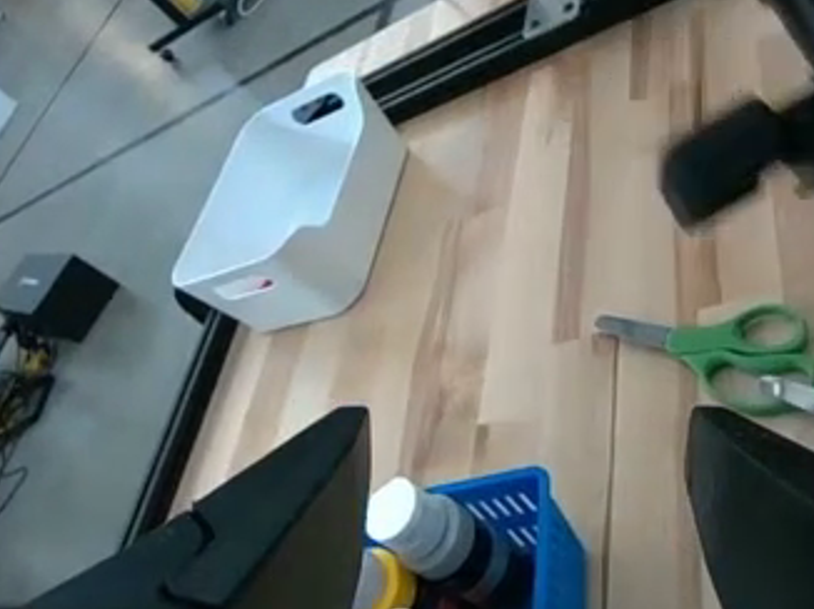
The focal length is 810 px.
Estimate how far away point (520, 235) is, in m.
0.54
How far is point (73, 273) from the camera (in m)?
3.23
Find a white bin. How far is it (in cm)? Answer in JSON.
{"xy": [278, 260], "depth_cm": 56.2}
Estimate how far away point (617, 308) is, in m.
0.45
